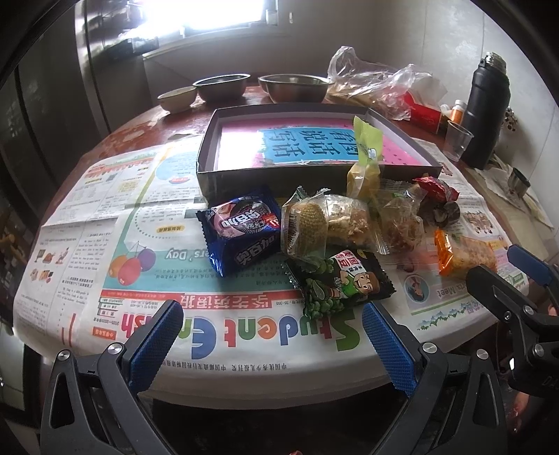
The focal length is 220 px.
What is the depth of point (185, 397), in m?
0.113
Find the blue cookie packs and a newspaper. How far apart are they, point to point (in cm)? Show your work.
Blue cookie packs: pixel (241, 228), depth ≈ 15.9 cm
Newspaper: pixel (139, 265), depth ≈ 16.9 cm
Gap across the image ≈ 10.4 cm
Depth gap = 16.9 − 15.9 = 1.0 cm
Distance = √(gap across the image² + depth gap²) = √(10.4² + 1.0²) = 10.4 cm
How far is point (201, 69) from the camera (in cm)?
97.5
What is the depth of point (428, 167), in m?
0.208
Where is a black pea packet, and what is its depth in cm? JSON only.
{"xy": [340, 284], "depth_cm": 13.7}
